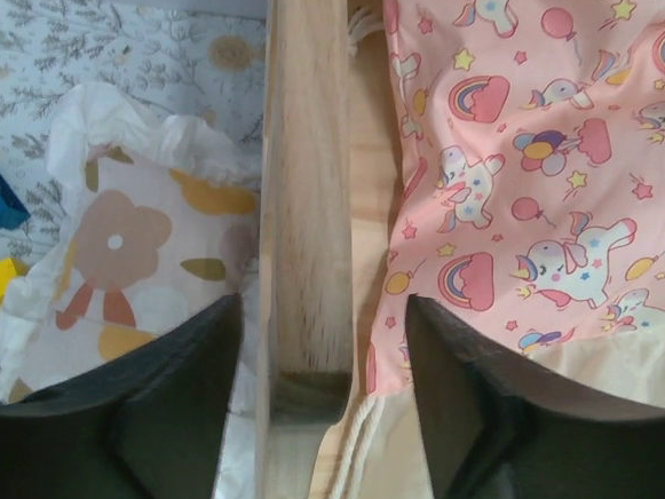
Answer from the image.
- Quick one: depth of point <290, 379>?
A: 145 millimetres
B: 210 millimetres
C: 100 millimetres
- C
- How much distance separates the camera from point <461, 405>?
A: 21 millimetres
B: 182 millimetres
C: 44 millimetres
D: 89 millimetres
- D
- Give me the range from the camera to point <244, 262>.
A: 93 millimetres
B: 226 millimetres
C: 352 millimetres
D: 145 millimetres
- C
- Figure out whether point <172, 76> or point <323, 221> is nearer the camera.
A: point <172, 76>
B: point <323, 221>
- B
